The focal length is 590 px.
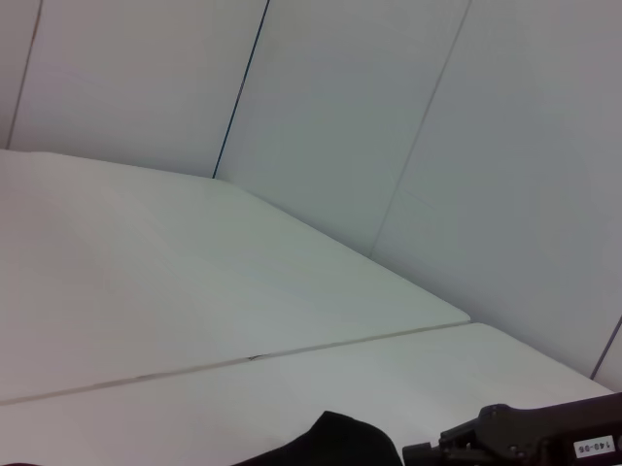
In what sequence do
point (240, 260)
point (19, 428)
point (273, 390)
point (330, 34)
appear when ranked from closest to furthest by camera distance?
point (19, 428) → point (273, 390) → point (240, 260) → point (330, 34)

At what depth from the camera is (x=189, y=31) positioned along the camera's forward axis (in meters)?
1.064

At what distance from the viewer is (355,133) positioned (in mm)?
1031

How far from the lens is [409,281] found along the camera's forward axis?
97.1 cm

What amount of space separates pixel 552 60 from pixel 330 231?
0.439 m

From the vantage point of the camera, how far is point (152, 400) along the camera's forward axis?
15.43 inches

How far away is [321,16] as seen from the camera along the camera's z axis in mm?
1071

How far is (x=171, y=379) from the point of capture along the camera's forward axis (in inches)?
16.69

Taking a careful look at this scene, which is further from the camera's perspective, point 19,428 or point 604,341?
point 604,341

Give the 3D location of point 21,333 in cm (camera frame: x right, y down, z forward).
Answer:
(-19.5, 6.7, 41.3)

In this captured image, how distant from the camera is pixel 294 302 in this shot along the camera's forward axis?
66.2cm

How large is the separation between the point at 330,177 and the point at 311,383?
2.006ft

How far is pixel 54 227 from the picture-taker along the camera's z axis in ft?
2.052

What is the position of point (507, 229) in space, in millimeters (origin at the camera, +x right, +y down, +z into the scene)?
(301, -10, 880)

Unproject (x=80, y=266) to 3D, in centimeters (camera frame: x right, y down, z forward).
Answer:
(-20.9, 2.8, 55.5)

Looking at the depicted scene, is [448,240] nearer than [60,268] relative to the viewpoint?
No

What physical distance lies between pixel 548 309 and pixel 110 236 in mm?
599

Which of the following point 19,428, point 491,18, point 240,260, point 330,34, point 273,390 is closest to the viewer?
point 19,428

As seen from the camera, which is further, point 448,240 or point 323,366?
point 448,240

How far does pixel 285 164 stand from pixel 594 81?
1.733 ft

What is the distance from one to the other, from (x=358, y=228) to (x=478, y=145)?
9.60 inches

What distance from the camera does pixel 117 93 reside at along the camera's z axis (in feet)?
3.354

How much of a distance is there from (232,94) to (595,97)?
64.7 cm
